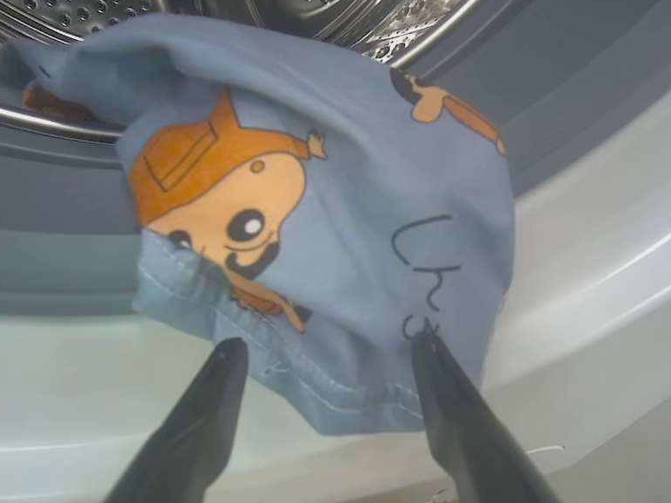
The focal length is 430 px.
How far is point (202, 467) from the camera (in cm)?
7.7
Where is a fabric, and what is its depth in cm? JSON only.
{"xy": [316, 169], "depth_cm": 10.8}
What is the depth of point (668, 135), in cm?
13.2
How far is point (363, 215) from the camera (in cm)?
10.7
